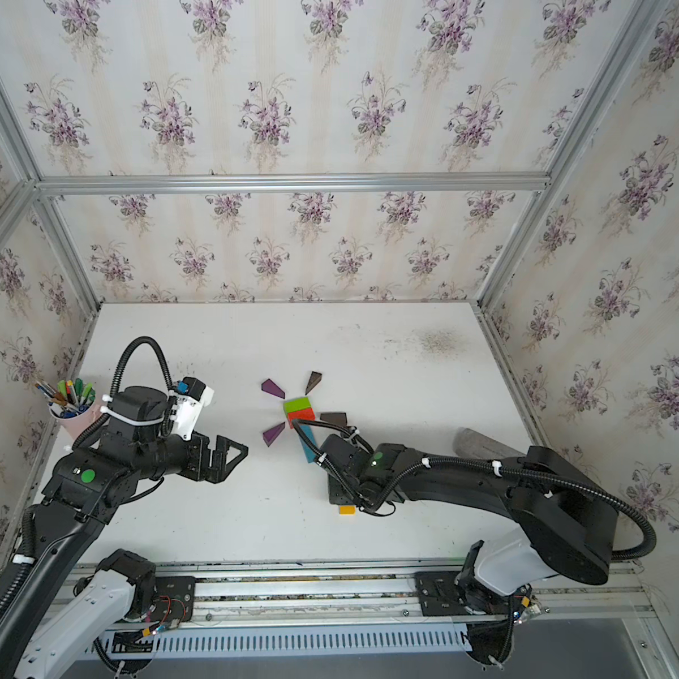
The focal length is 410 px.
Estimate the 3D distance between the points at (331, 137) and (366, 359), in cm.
54.8
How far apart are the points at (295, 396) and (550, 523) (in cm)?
63.3
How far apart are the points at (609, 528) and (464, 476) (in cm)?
14.8
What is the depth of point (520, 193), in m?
1.015
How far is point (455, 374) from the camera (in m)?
1.073
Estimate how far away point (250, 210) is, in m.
1.048
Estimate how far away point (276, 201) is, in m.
1.032
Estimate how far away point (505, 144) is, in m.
0.930
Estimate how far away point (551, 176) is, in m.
0.950
